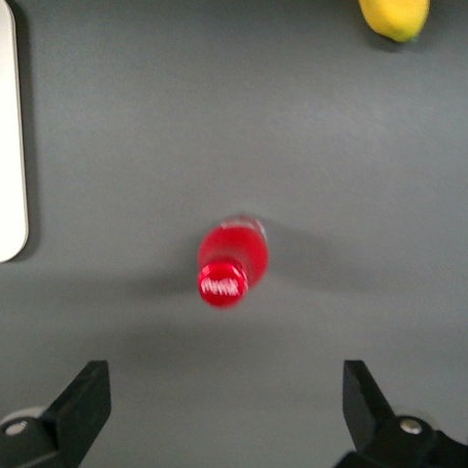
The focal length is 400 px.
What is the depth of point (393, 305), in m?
0.396
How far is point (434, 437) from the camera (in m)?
0.091
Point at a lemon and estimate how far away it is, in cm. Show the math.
Pixel: (394, 8)
Endpoints: (362, 12), (427, 12)
Size in pixels = 427 − 362 = 65 px
True size ≈ 5.3 cm
Distance from the camera = focal length × true size / size in pixels = 400 × 5.3 / 65 = 32.6 cm
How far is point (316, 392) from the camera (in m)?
0.408
